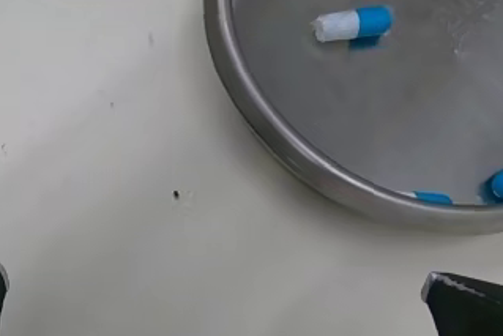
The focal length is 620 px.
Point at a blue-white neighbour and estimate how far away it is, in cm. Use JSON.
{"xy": [366, 21], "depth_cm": 16.8}
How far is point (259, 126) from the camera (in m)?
0.145
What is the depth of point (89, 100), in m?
0.170
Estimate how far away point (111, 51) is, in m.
0.174
